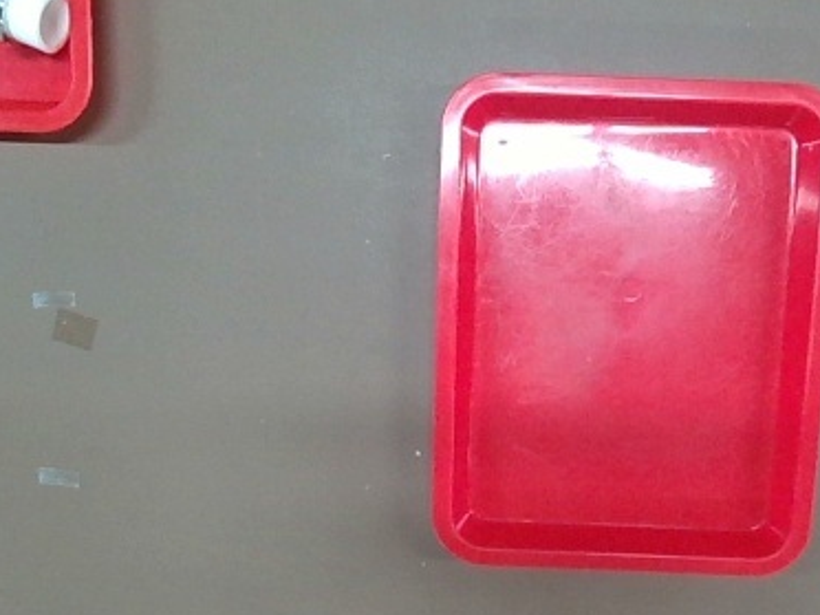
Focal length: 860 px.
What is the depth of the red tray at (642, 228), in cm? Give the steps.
Actual size ≈ 32.7 cm
Opposite edges: (629, 567), (646, 80)
Size in the image = sqrt((646 - 629)^2 + (567 - 80)^2) = 487 px
Distance from the camera = focal length * actual size / size in the image = 860 * 32.7 / 487 = 57.7 cm
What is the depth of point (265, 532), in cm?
63.4
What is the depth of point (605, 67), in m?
0.576
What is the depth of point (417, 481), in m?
0.625
